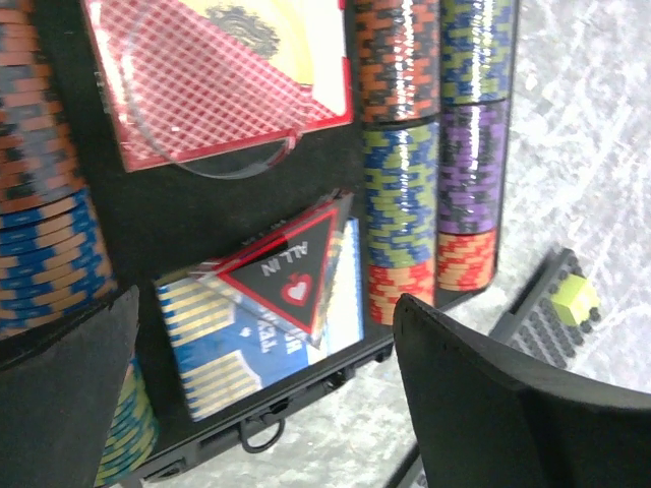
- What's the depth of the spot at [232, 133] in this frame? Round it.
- It's about 15 centimetres away.
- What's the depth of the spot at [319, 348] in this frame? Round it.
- It's about 21 centimetres away.
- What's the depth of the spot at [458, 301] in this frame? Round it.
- It's about 28 centimetres away.
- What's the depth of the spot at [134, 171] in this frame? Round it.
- It's about 14 centimetres away.
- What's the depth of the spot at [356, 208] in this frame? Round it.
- It's about 21 centimetres away.
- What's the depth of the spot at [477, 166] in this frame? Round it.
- It's about 23 centimetres away.
